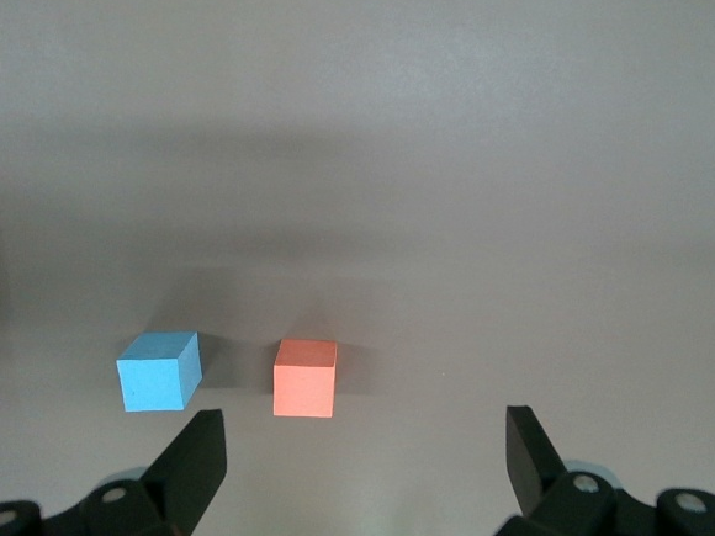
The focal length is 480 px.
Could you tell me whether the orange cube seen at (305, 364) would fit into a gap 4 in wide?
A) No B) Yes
B
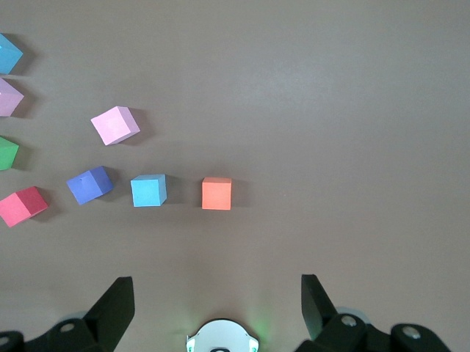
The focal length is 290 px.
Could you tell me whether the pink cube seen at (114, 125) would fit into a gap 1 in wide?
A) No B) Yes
A
